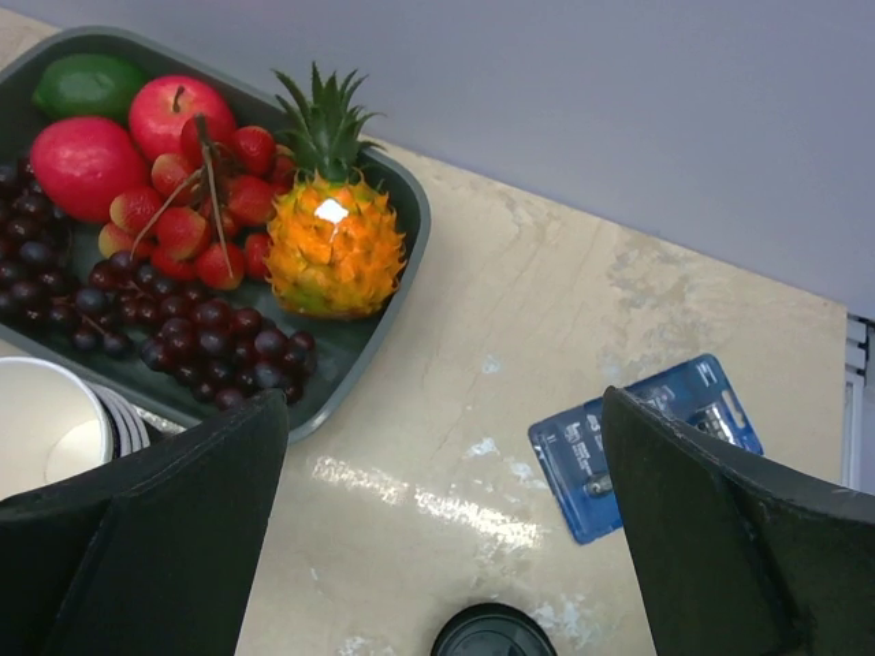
Looking at the image, how far left or right of the fingertips is the coffee seen at (494, 636)? Spell it out.

three centimetres to the right

Estimate how far from the lens the coffee seen at (494, 636) is. Spell it out.

thirty-eight centimetres

